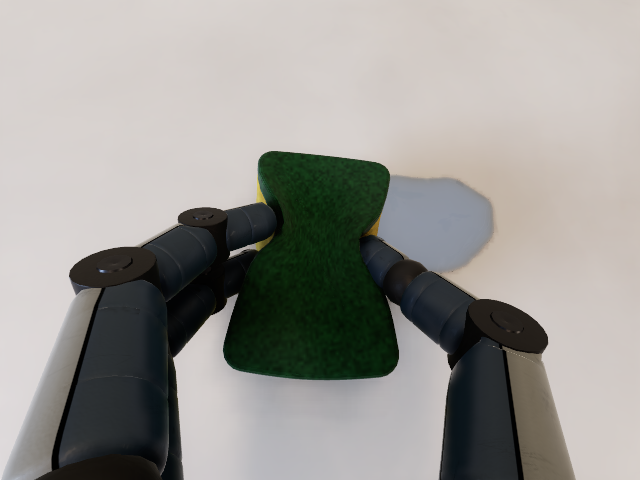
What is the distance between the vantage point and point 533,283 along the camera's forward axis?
18.5 cm

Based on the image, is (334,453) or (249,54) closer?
(334,453)

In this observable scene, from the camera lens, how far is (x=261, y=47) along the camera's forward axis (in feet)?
0.786

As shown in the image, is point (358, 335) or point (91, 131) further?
point (91, 131)

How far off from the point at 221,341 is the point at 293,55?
9.00 inches

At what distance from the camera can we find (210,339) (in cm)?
15.7

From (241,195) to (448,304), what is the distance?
146 mm

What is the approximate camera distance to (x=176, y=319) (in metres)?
0.089

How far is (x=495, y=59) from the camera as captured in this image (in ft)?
0.848

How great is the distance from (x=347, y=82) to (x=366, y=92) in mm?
18

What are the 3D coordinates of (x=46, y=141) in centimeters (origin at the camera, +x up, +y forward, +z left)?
(6.6, 19.2, 18.4)

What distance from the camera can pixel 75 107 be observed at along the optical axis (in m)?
0.203

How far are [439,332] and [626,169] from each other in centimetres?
26.1

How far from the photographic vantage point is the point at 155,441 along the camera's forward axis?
0.136ft

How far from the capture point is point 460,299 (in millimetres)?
87

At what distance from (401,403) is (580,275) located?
14.9cm

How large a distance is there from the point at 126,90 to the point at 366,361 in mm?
249

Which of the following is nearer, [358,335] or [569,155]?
[358,335]

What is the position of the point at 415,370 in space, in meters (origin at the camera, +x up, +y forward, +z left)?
(-0.073, 0.160, -0.054)

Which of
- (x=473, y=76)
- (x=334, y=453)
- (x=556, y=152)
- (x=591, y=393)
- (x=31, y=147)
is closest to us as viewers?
(x=334, y=453)

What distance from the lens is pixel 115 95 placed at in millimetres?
210

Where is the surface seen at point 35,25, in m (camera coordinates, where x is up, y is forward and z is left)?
(0.171, 0.228, 0.227)

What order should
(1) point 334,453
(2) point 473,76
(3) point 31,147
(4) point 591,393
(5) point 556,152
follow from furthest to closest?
(2) point 473,76, (5) point 556,152, (3) point 31,147, (4) point 591,393, (1) point 334,453
